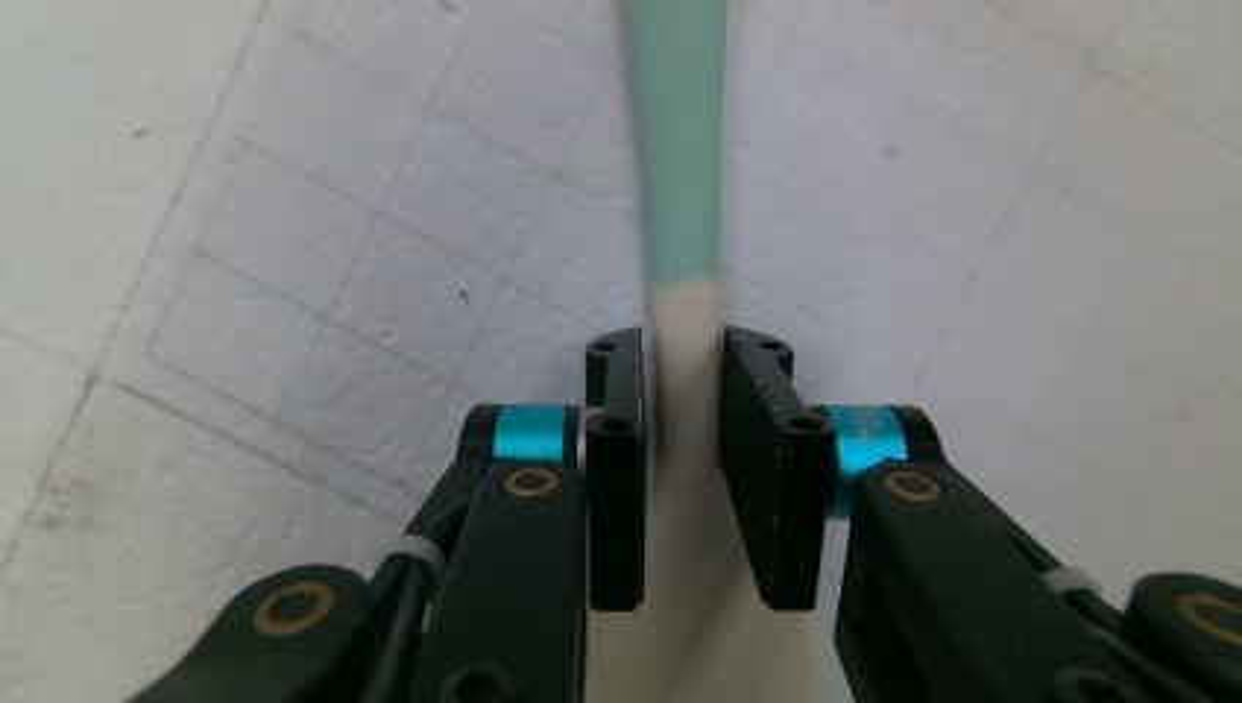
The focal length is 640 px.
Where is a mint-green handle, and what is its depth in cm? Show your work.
Position in the image: (686, 92)
Edges: (640, 143), (719, 143)
Size in pixels = 719 − 640 = 79 px
Actual size ≈ 1.3 cm
Depth = focal length × actual size / size in pixels = 640 × 1.3 / 79 = 10.5 cm
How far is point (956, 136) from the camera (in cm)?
10.7
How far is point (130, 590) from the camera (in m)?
0.11
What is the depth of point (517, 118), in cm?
10.5
